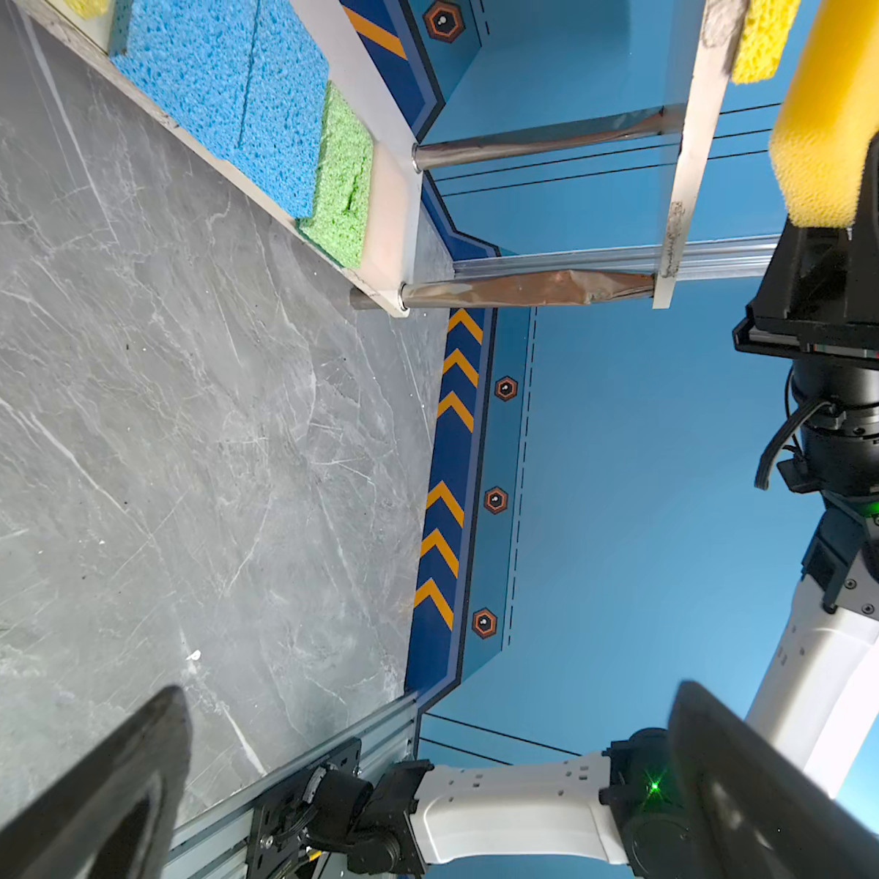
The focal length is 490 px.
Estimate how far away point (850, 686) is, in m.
0.314
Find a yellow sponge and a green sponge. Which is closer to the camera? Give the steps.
Yellow sponge: pixel (867, 44), depth ≈ 20.4 cm
Green sponge: pixel (335, 227), depth ≈ 40.1 cm
Depths: 20.4 < 40.1
Closer: yellow sponge
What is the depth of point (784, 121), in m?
0.217
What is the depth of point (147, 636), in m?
0.353
